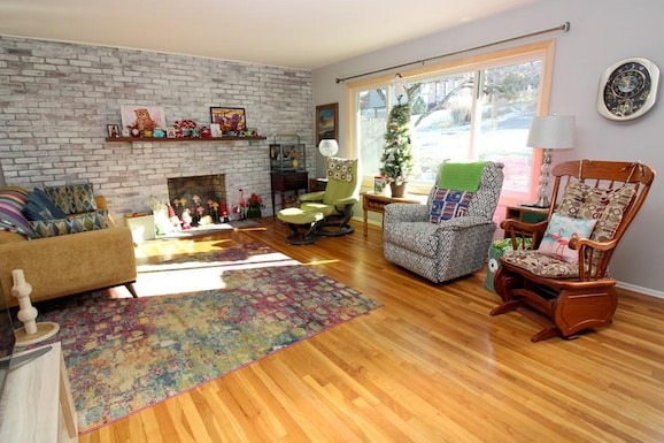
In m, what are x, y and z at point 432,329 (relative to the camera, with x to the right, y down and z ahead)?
(0.67, 0.72, 2.32)

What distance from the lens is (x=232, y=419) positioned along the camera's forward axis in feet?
5.32

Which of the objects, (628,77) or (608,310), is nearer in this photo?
(608,310)

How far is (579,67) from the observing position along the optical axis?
2.92 m

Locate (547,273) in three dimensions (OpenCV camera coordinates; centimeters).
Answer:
(132, 32, 212)

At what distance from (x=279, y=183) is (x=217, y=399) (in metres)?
4.18

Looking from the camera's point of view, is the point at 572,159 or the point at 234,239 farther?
the point at 234,239

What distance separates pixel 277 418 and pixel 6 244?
213 cm

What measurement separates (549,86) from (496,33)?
79 centimetres

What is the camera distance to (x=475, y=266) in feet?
10.3

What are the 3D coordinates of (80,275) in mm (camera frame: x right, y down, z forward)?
(-1805, 391, 2574)

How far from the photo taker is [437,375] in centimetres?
187

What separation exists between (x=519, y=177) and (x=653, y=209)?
109 centimetres

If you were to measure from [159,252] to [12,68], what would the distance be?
250 cm

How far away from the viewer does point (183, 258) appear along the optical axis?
3.92 m

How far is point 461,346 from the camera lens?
212 centimetres

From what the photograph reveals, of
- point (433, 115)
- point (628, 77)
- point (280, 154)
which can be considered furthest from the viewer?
point (280, 154)

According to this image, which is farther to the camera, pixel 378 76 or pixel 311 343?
pixel 378 76

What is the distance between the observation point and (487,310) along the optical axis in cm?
255

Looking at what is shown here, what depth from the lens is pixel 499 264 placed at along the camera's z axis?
2.74m

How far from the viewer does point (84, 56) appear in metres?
4.28

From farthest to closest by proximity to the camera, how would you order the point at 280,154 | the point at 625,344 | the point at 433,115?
1. the point at 280,154
2. the point at 433,115
3. the point at 625,344

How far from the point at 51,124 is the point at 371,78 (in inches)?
156
